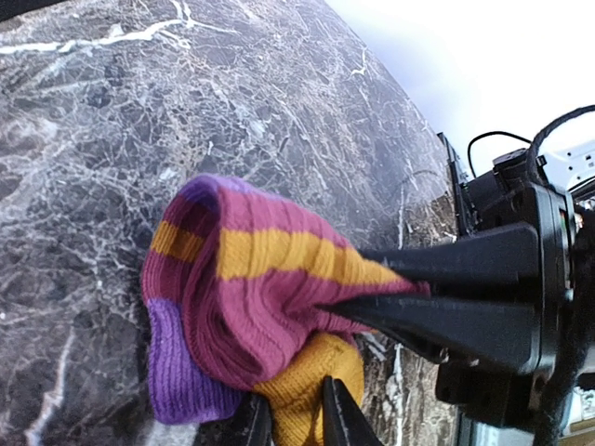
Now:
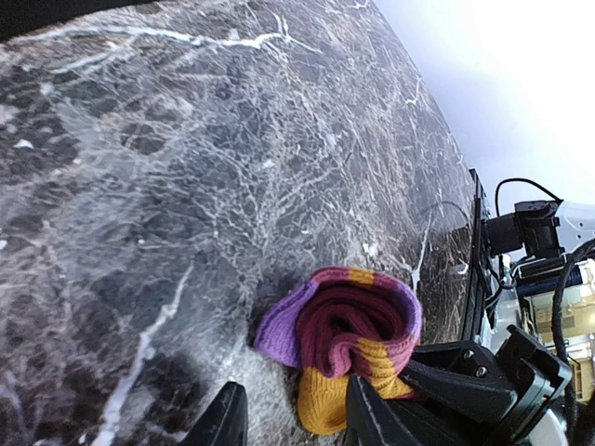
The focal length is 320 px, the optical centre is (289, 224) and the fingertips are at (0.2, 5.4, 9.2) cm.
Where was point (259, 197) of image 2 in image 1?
[158, 220]
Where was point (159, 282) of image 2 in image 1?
[33, 365]
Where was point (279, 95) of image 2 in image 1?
[179, 87]
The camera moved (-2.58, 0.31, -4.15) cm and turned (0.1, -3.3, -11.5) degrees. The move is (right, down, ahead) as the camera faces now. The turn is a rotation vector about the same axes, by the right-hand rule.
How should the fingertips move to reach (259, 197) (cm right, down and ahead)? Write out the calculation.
Same point in image 1: (158, 220)
Lens distortion: too large to triangulate
Estimated depth: about 15.3 cm
Right of the camera = (x - centre x) * depth / focal length = (259 - 289) * 15.3 / 320 = -1.4 cm
Down from the camera = (y - centre y) * depth / focal length = (197 - 224) * 15.3 / 320 = -1.3 cm
Offset = (right, down, depth) - fingertips = (-1.4, -1.3, 15.3) - (0.2, 5.4, 9.2) = (-1.6, -6.7, 6.1) cm
Would the fingertips close on that exact spot? no
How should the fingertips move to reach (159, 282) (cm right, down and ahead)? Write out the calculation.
Same point in image 1: (33, 365)
Lens distortion: too large to triangulate
Estimated depth: about 10.7 cm
Right of the camera: about -4.7 cm
Down from the camera: about 2.1 cm
Offset = (right, down, depth) - fingertips = (-4.7, 2.1, 10.7) - (0.2, 5.4, 9.2) = (-4.9, -3.3, 1.5) cm
Would the fingertips close on that exact spot? no
